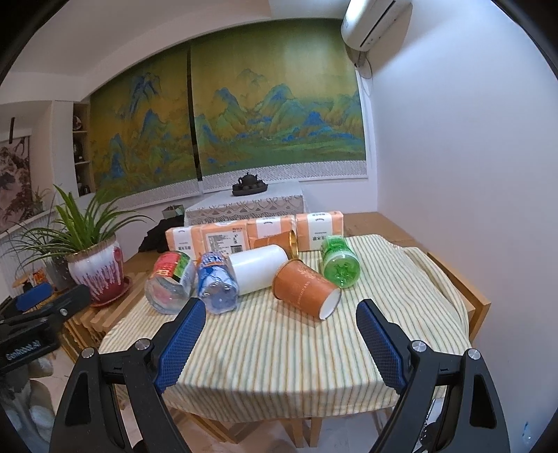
camera to the spot located at (258,268) distance pls
Roughly is fine. Use a full sentence.
In this image, the depth of the spot located at (258,268) is roughly 1 foot.
camera to pixel (383,175) distance pls
Roughly is fine. Use a full sentence.
Pixel (383,175) has a depth from the camera of 5 feet.
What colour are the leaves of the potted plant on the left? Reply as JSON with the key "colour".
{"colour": "green"}
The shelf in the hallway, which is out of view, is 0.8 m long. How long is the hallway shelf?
It's 0.8 m long.
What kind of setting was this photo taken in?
It was taken indoors, in a room with pale walls and a large window area.
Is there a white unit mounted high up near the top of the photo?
Yes, there is.
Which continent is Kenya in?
Kenya is in Africa.
